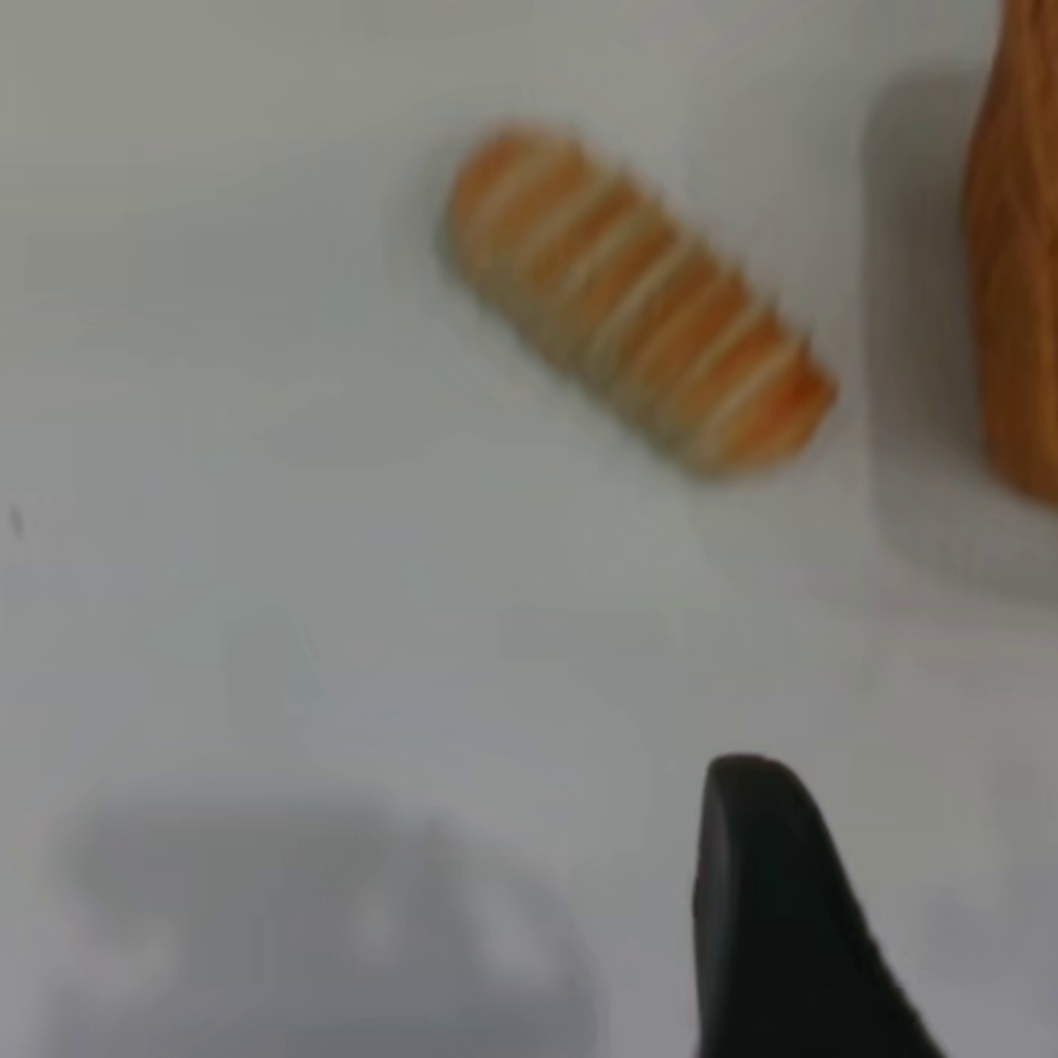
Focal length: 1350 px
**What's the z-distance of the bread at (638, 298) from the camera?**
430 mm.

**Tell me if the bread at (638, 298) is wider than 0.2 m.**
No.

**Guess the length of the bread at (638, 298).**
144 mm.

